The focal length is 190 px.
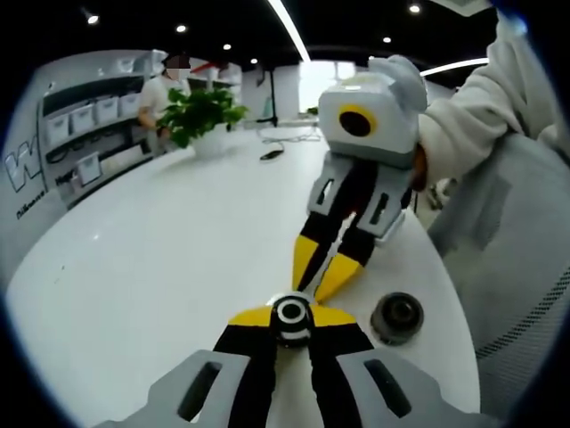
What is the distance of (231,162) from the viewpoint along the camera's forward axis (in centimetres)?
55.4

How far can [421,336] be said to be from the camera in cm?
10.1

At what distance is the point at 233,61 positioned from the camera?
339.6cm

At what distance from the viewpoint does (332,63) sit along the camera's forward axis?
11.830 ft

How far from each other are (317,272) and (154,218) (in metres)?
0.29

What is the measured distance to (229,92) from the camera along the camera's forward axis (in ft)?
1.94

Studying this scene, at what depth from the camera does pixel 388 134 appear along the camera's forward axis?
0.11 metres

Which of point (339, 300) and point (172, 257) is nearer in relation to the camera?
point (339, 300)

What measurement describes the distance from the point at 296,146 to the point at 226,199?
497 millimetres

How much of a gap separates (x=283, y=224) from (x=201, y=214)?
0.14 m

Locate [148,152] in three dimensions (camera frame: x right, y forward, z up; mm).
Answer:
(-1846, 1863, 858)

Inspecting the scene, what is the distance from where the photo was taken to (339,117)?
4.46 inches

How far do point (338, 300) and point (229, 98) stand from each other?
728mm

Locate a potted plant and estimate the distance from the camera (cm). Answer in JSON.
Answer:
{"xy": [200, 117], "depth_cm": 53.9}

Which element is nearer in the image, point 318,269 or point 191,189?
point 318,269

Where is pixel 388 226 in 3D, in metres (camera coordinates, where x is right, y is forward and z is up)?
(0.071, 0.122, -0.005)

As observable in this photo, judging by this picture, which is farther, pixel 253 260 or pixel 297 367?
pixel 253 260

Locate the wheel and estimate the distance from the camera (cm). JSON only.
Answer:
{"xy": [292, 313], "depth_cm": 12.4}

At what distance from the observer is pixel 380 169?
13.8 cm
